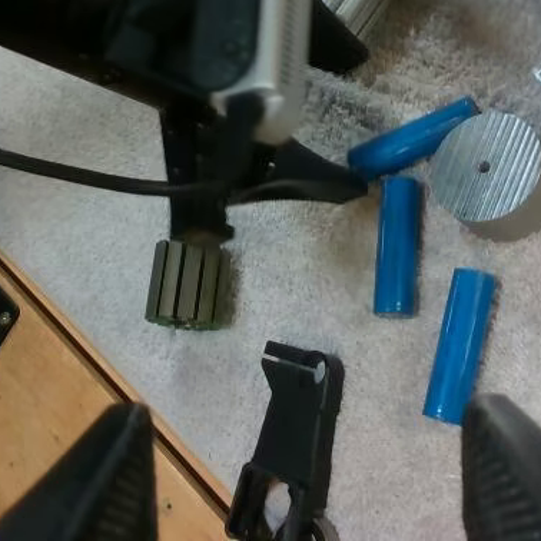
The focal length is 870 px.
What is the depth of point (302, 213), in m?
0.444
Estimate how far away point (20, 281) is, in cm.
56.6
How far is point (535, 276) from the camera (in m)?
0.363
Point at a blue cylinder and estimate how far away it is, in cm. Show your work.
Location: (464, 325)
Edges: (444, 421), (476, 270)
Span in pixels = sqrt((476 - 444)^2 + (421 - 270)^2) = 154 px
Real span ≈ 6.3 cm
Depth = focal length * real span / span in pixels = 870 * 6.3 / 154 = 35.6 cm
